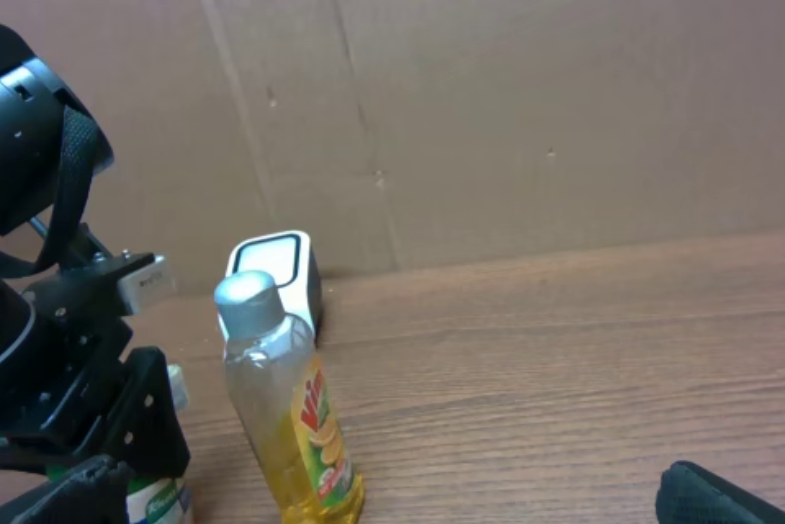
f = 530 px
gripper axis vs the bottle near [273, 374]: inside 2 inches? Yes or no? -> no
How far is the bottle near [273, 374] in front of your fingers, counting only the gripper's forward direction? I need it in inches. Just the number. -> 5.9
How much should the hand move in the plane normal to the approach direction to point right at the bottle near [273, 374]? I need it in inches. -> 2.6 to the left; 2.9 down
